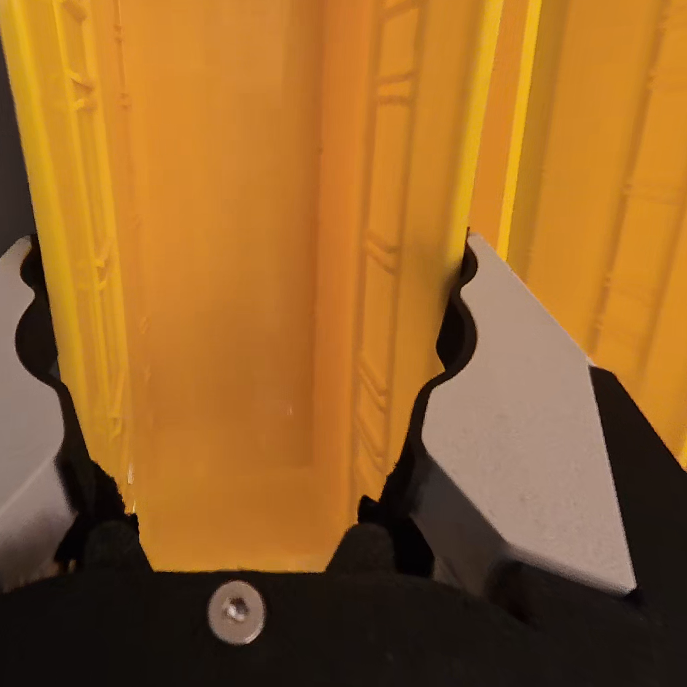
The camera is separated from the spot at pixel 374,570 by 6.3 cm.
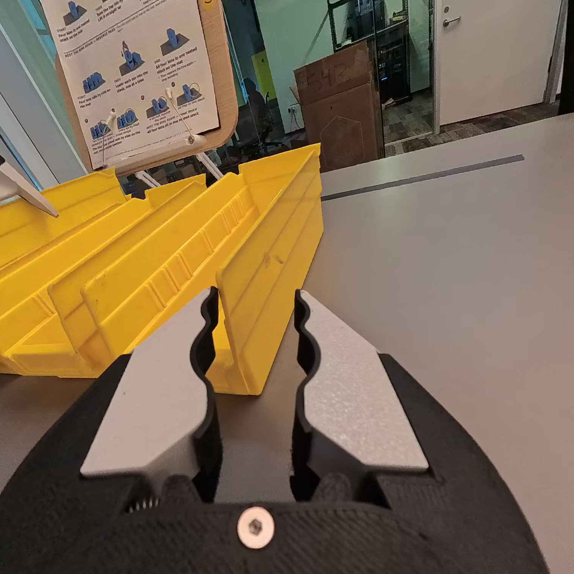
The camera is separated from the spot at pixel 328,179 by 61.8 cm.
